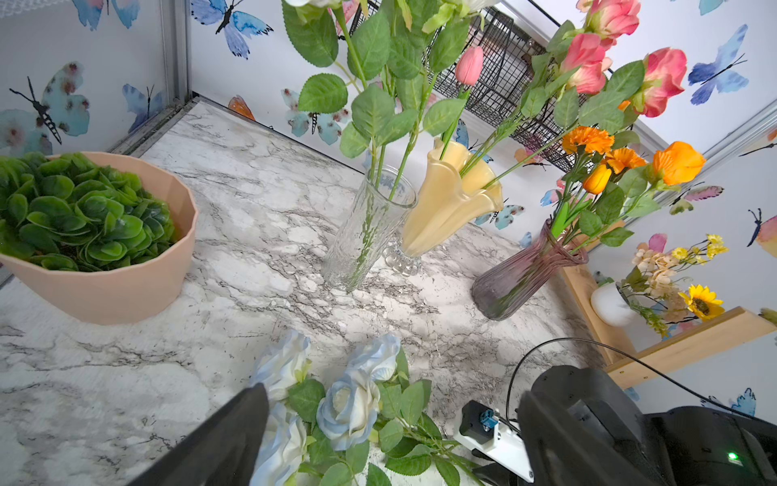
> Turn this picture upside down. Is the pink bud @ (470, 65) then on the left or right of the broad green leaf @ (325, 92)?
left
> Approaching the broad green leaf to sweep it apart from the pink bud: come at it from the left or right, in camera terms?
right
